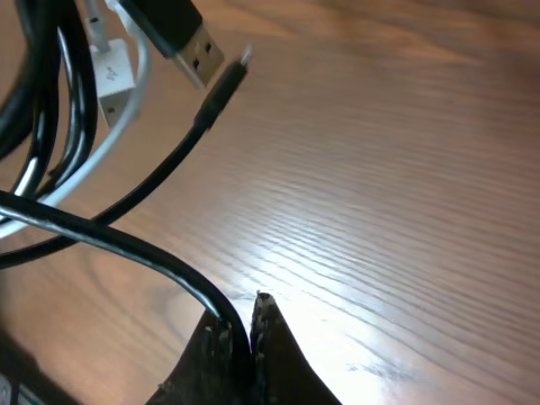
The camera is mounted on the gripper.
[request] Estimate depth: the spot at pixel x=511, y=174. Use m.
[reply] 0.200 m
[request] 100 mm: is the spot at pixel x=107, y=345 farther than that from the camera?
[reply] yes
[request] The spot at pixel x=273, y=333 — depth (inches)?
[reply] 2.9 in
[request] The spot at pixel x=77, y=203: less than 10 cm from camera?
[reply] no
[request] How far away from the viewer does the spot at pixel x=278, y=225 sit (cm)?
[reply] 25.2 cm
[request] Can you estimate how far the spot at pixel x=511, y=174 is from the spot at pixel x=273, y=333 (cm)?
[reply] 18.2 cm
